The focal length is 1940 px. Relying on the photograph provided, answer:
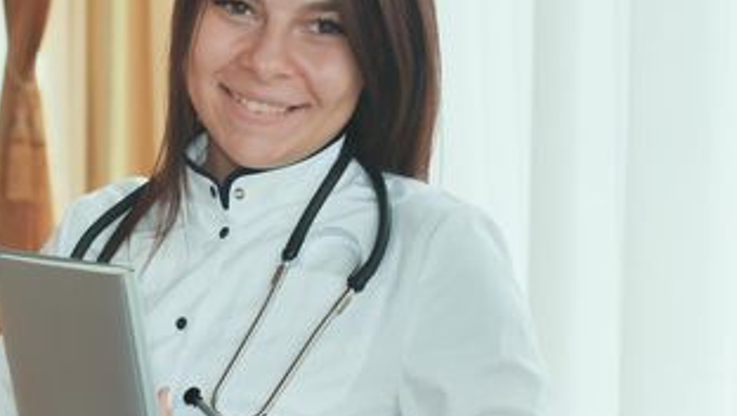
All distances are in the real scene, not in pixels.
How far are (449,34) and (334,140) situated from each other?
138 centimetres

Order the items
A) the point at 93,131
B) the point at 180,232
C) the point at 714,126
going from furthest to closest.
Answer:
the point at 93,131 → the point at 714,126 → the point at 180,232

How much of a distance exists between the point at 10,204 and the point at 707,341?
215 cm

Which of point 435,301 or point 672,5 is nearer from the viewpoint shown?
point 435,301

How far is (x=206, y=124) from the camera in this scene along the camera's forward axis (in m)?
1.69

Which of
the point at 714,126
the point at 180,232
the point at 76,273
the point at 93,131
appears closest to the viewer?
the point at 76,273

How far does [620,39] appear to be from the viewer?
2.77 m

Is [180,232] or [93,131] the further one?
[93,131]

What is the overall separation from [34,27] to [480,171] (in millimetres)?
1606

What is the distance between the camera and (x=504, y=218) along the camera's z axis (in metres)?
3.04

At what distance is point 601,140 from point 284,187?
1215mm

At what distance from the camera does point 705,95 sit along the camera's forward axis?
8.51 ft

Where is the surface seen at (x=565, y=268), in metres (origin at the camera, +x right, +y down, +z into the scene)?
(0.29, 0.09, 2.85)

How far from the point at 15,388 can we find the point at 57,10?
2858 millimetres

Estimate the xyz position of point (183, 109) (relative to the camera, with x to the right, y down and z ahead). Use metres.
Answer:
(-0.17, -0.09, 1.78)

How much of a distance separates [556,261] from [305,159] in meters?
1.23

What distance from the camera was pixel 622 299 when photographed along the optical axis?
2.72 m

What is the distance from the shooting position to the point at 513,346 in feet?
4.88

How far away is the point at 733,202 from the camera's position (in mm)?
2602

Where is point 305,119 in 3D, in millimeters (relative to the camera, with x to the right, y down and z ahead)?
(-54, -76, 1659)

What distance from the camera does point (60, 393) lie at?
5.05 ft

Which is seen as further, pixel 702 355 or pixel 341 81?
pixel 702 355

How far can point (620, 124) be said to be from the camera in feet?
9.18
